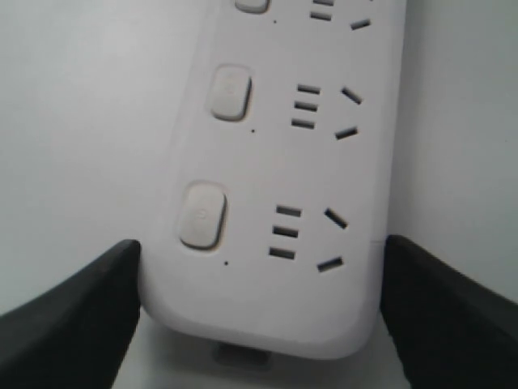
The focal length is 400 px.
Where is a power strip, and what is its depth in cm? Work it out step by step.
Pixel: (263, 258)
Endpoints: (169, 160), (389, 182)
Size in the image = sqrt((389 - 169)**2 + (182 - 160)**2) = 221 px
Real size ~ 6.7 cm
Distance from the camera = focal length * real size / size in the image = 400 * 6.7 / 221 = 12.1 cm
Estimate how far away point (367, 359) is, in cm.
13.4
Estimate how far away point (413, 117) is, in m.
0.16
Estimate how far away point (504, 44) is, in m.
0.17
